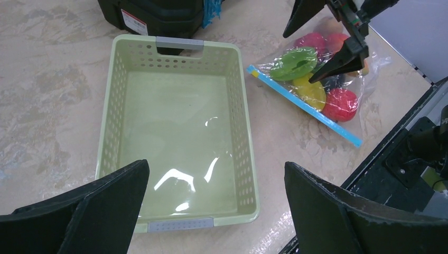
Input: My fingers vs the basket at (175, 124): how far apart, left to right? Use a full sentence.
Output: To be in line with the basket at (175, 124), the fingertips should slide 8.7 cm to the left.
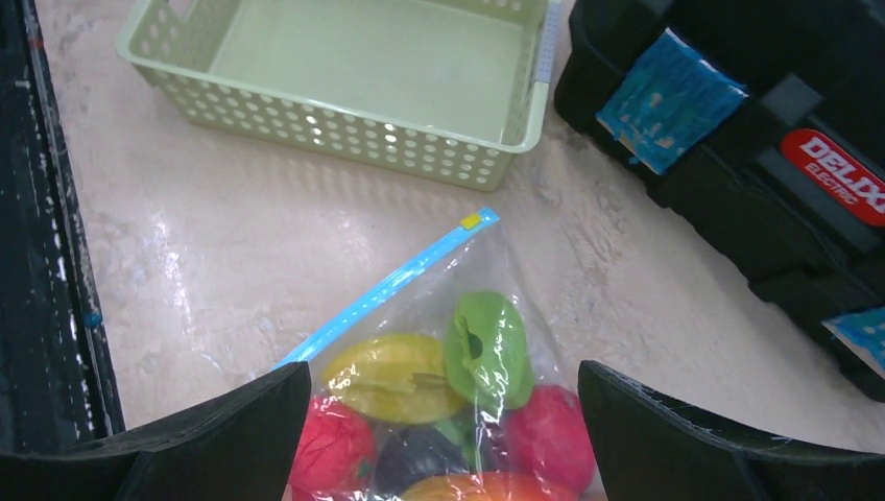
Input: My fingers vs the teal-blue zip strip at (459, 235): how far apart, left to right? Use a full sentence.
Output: To be in line with the teal-blue zip strip at (459, 235), the fingertips should slide 1.1 cm to the right.
